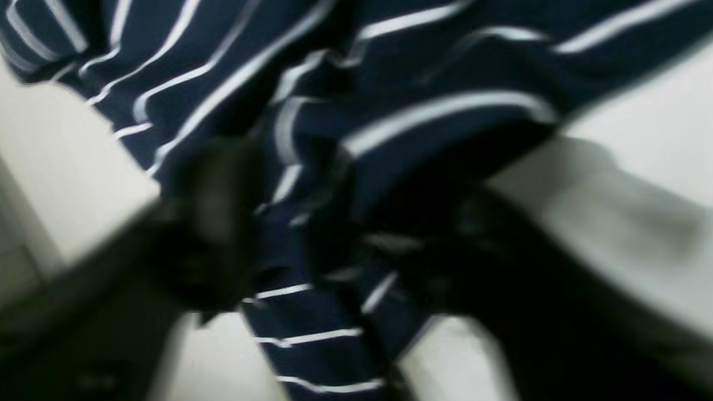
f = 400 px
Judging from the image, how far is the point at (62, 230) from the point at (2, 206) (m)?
0.275 m.
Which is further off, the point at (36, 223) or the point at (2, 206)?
The point at (2, 206).
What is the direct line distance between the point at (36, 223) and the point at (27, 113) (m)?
0.207 m.
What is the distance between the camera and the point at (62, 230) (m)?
0.498 m.
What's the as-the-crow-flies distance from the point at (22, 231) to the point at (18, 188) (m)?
0.112 m.
